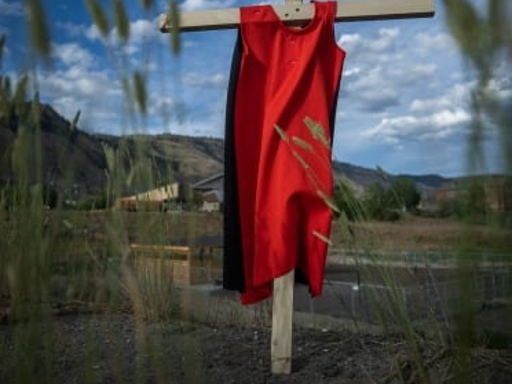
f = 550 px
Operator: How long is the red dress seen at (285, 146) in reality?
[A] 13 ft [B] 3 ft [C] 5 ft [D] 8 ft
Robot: [B]
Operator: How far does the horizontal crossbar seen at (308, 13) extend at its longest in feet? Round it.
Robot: 3 ft.
